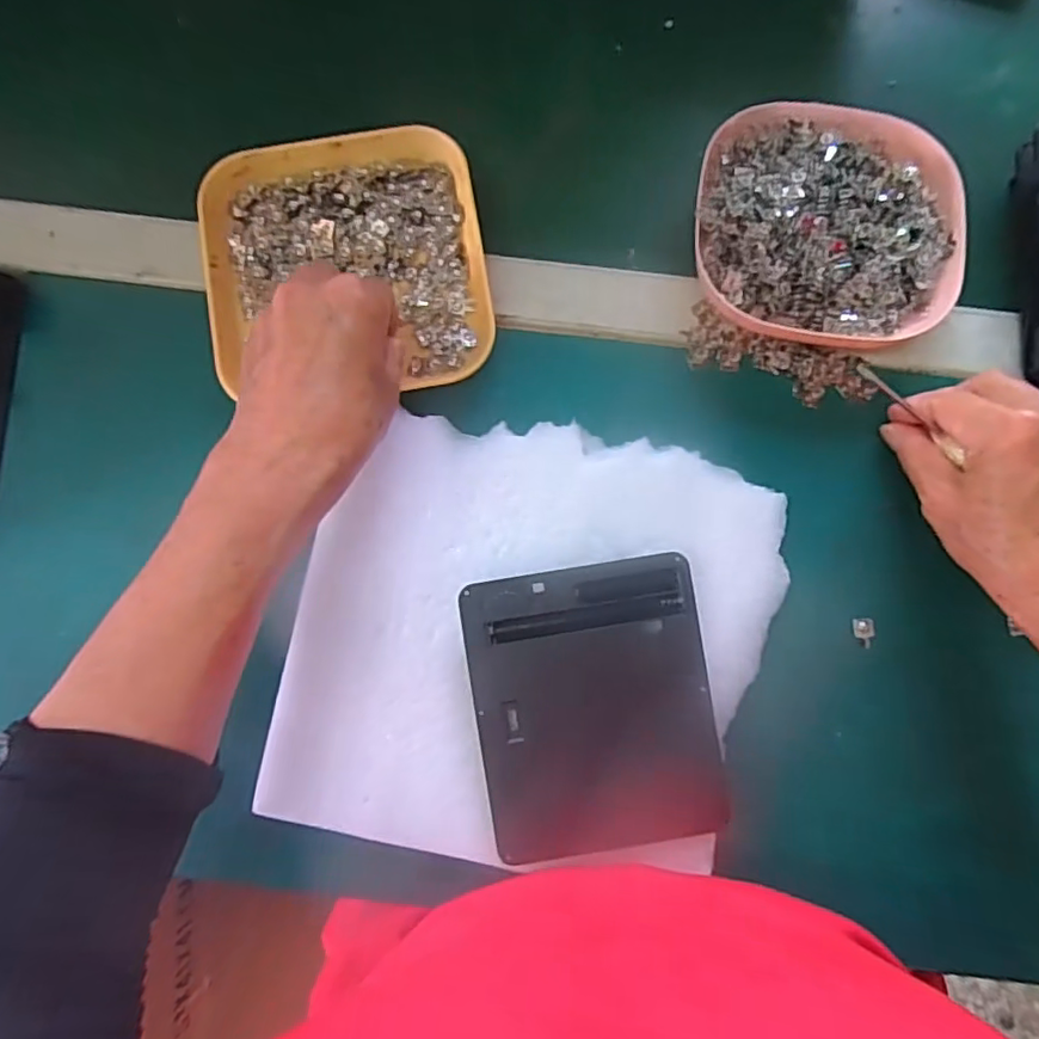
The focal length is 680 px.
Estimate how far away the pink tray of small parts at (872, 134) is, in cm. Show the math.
Endpoints: (694, 227), (967, 227)
Physical size ≈ 14.7 cm
Apparent size = 967 - 694 = 273 px
Distance = focal length × physical size / apparent size = 680 × 14.7 / 273 = 36.6 cm
